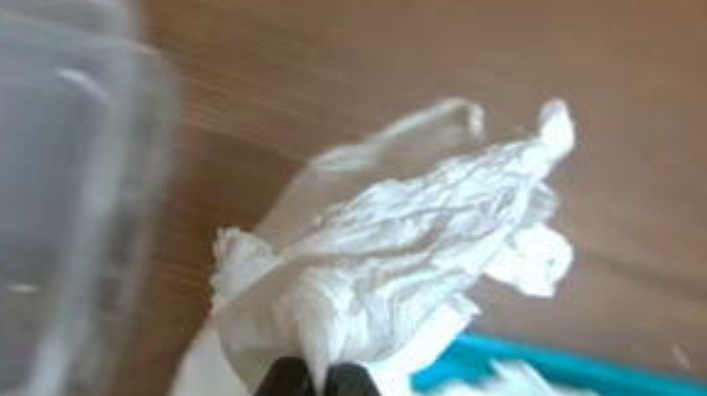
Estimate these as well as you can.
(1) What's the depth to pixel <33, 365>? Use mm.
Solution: 342
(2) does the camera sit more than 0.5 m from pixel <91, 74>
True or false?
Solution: False
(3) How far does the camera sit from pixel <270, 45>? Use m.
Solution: 0.365
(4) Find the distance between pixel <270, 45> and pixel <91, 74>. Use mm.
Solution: 82
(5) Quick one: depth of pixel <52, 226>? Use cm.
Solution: 34.6
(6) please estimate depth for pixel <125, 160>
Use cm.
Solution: 35.2
